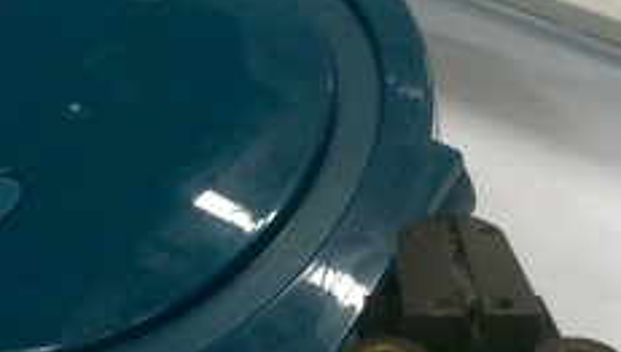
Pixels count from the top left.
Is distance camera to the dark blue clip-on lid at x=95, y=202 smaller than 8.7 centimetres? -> no
